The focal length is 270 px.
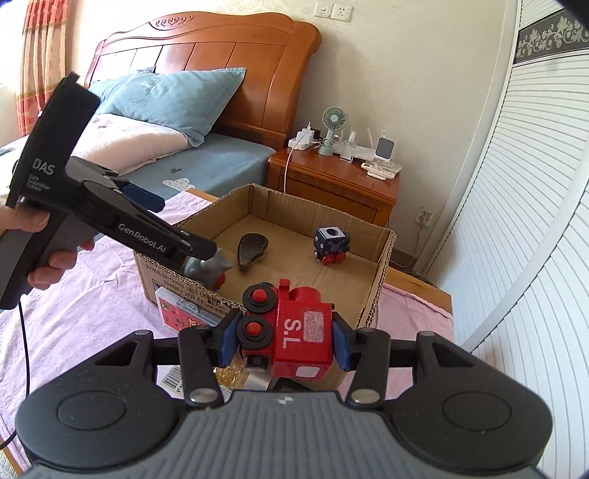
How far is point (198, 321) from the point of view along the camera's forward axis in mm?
250

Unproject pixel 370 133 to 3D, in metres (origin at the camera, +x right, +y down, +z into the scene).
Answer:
(0.394, -0.543, 1.126)

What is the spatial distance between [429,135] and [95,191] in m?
1.267

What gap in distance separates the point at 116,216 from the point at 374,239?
0.356m

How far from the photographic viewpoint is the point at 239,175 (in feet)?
2.863

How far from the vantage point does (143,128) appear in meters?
0.835

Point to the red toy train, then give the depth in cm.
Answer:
[291,337], 11.6 cm

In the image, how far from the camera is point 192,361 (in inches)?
2.78

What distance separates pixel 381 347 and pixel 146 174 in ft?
2.843

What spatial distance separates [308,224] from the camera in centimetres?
44.4

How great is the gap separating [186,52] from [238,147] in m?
0.702

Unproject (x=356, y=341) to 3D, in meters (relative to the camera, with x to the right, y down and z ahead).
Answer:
(0.027, 0.033, 0.096)

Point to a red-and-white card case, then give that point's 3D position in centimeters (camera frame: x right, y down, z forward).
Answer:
(180, 311), at (-10.3, 5.9, 25.6)

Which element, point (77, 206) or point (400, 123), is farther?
point (400, 123)

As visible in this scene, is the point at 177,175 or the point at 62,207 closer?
the point at 62,207

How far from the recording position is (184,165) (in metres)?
0.841

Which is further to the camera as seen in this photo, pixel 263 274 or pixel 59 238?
pixel 263 274

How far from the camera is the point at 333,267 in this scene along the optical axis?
0.402 m

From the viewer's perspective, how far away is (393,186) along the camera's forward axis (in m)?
0.951
